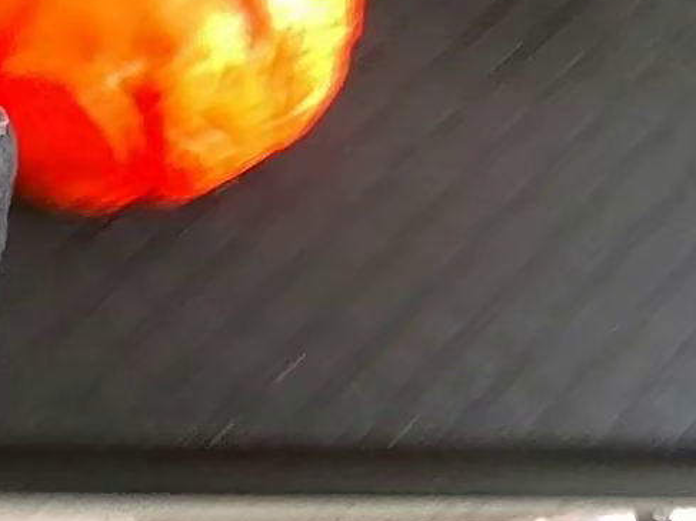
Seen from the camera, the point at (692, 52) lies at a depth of 20.6 cm.
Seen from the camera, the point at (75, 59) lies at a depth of 13.7 cm.
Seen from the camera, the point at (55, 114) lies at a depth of 14.2 cm.
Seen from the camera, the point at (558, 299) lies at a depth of 19.0 cm.
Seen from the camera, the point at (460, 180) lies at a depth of 19.1 cm.
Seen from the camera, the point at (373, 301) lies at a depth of 18.3 cm.
